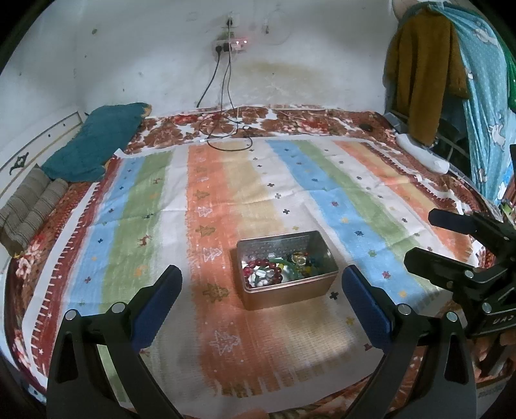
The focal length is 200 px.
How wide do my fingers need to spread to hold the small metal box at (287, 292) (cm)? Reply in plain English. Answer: The width across the small metal box at (287, 292) works out to 11.1 centimeters.
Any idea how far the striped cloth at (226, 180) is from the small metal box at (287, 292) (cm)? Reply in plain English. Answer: The direct distance between the striped cloth at (226, 180) and the small metal box at (287, 292) works out to 37.7 centimeters.
